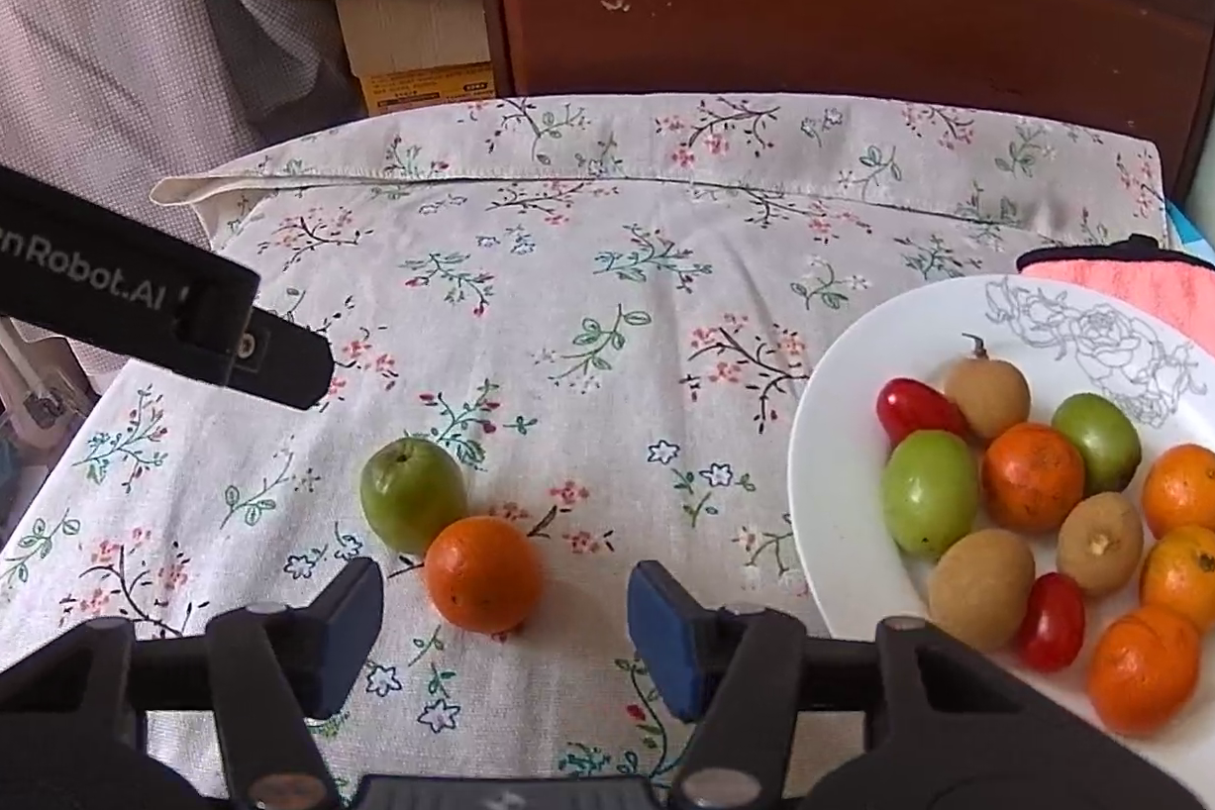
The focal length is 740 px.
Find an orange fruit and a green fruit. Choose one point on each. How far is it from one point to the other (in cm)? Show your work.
Orange fruit: at (484, 573), depth ≈ 17.3 cm
Green fruit: at (412, 494), depth ≈ 18.8 cm
Gap across the image ≈ 2.5 cm
Depth gap = 18.8 - 17.3 = 1.5 cm
Total distance = √(gap across the image² + depth gap²) = √(2.5² + 1.5²) = 2.9 cm
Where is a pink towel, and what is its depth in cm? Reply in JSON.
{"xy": [1128, 286], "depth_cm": 21.3}
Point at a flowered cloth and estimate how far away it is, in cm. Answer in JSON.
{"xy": [613, 291], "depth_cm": 27.7}
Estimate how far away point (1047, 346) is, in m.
0.21
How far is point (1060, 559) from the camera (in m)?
0.15
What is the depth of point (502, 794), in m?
0.06
